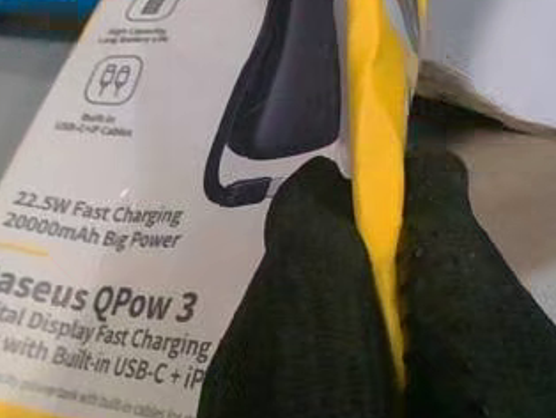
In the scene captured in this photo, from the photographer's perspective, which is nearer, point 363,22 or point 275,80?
point 363,22

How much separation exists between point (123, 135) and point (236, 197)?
37 millimetres

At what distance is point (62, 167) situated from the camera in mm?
155

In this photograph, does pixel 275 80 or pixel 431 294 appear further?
pixel 275 80

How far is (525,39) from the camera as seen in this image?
231 mm

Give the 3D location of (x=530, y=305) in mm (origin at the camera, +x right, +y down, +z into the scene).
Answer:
(23, 9, 65)

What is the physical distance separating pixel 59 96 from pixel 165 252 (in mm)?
56

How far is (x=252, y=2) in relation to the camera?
151 millimetres

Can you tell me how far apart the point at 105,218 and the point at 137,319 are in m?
0.02

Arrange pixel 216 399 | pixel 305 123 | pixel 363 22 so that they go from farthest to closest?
pixel 305 123, pixel 363 22, pixel 216 399

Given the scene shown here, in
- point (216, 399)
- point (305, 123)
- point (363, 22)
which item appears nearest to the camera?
point (216, 399)

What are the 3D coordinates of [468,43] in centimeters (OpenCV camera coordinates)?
(6.2, -5.4, 23.1)

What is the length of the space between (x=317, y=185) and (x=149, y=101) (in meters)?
0.08

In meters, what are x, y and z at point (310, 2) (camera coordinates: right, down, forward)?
(0.006, -0.040, 0.137)

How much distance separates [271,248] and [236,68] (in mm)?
79

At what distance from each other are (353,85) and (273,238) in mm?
20

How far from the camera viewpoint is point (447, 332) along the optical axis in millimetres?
63

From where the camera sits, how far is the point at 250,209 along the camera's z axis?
0.13m

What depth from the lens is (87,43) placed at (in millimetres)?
173

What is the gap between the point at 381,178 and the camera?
0.250 feet

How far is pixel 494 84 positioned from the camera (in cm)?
21.7

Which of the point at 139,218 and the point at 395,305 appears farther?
the point at 139,218

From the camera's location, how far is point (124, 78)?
162 mm
